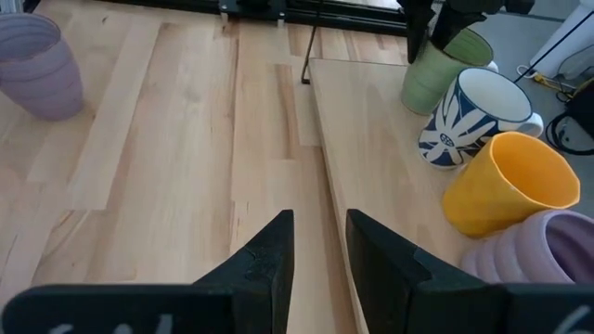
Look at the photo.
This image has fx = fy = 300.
<question>If you nudge a selection box from the lavender mug at (40, 73) to the white patterned mug at (484, 108) on this image using arrow keys, do you press left or right?</question>
<answer>right</answer>
<question>Would shifting the gripper to the left, as the camera sees it, shrink its sideways misalignment with the green mug at (436, 68)?</question>
<answer>no</answer>
<question>If I drag the lavender mug at (40, 73) straight toward the white patterned mug at (484, 108), which way does it move in the image, left or right?</question>
<answer>right</answer>
